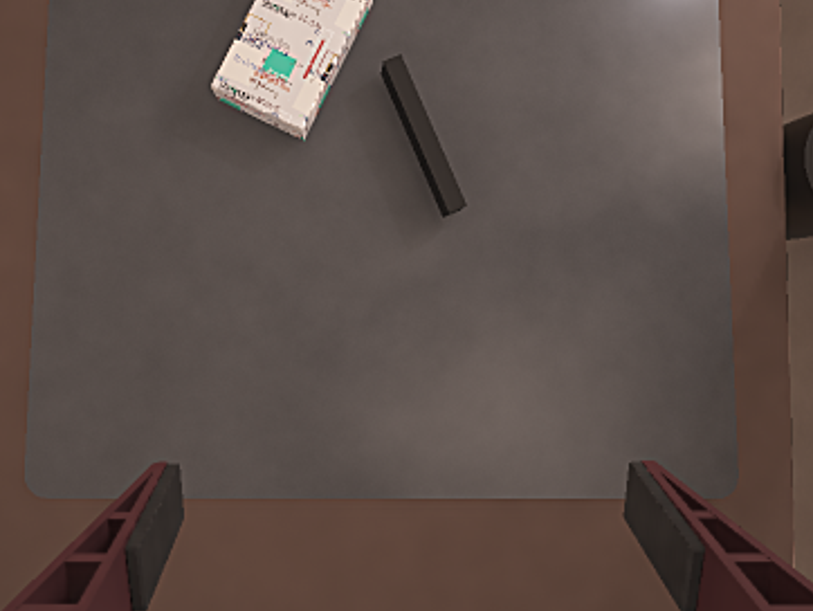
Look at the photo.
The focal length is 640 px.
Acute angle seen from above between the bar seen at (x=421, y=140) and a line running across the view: 67 degrees
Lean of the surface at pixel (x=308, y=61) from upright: 90 degrees
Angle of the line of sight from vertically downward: 7 degrees
